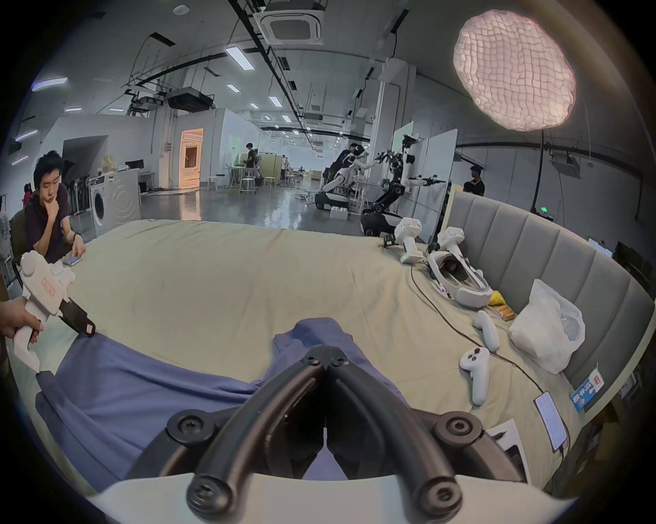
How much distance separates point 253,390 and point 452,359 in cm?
38.6

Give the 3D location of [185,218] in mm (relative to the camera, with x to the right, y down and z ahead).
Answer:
(-2433, -750, 2661)

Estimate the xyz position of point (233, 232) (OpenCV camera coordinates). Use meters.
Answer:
(-0.424, -0.136, 0.801)

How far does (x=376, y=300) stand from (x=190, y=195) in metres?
5.84

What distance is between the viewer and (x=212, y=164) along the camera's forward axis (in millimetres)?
5299

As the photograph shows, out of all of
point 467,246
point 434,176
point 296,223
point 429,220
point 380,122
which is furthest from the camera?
point 380,122

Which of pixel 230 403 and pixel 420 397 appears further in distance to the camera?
pixel 420 397

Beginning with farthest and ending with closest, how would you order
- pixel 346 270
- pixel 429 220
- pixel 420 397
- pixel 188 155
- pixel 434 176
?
pixel 188 155
pixel 429 220
pixel 434 176
pixel 346 270
pixel 420 397

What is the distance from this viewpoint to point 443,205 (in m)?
2.24

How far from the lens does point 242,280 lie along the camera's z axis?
0.48 metres

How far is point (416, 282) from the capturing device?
612 mm

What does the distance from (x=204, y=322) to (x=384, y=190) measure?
8.695ft

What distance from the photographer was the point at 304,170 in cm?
611.9

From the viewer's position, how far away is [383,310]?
0.46 m

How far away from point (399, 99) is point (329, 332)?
661.4cm

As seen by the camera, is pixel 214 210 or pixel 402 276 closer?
pixel 402 276

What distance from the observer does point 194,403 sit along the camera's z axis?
18.2 cm

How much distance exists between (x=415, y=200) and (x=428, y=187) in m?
0.53

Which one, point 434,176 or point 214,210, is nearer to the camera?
point 434,176

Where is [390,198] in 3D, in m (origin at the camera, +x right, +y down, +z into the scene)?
(0.842, -0.868, 2.474)

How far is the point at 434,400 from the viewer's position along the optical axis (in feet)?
0.79

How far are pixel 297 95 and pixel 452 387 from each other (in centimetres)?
824.4

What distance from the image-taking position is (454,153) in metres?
1.90
